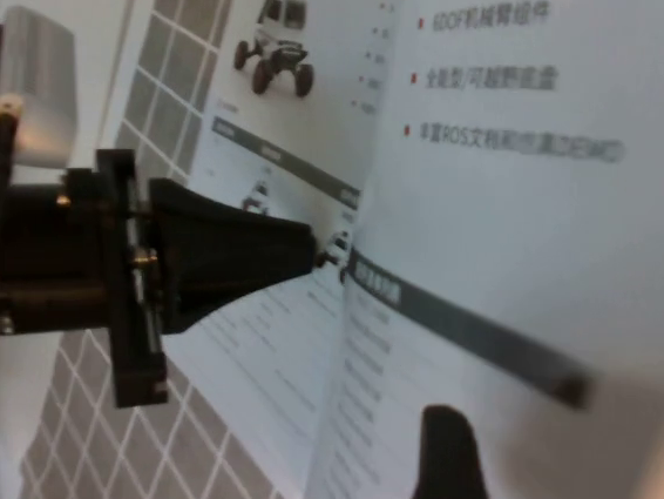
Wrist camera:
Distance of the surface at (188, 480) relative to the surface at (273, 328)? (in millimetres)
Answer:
126mm
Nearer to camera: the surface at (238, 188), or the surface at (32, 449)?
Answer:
The surface at (238, 188)
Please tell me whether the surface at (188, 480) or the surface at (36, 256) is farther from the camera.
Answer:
The surface at (188, 480)
